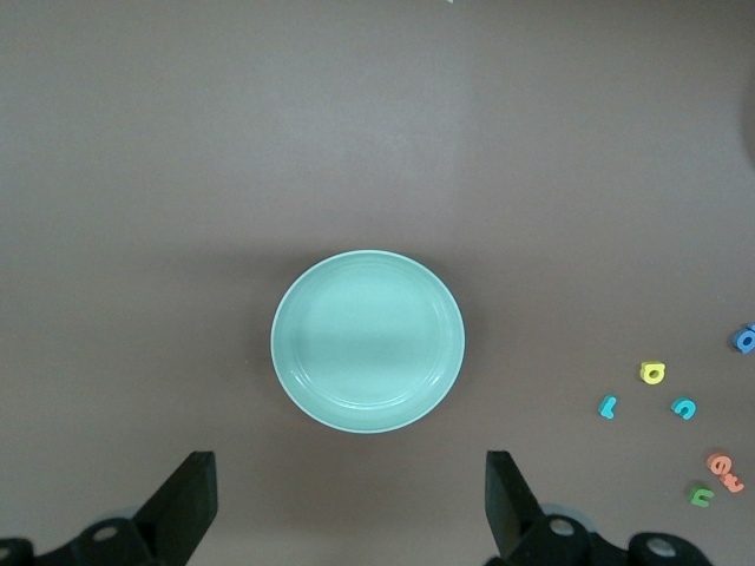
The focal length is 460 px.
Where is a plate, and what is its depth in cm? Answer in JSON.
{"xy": [368, 333], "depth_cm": 48.7}
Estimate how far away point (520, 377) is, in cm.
51.5
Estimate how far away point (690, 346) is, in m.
0.521
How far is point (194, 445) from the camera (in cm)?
50.7
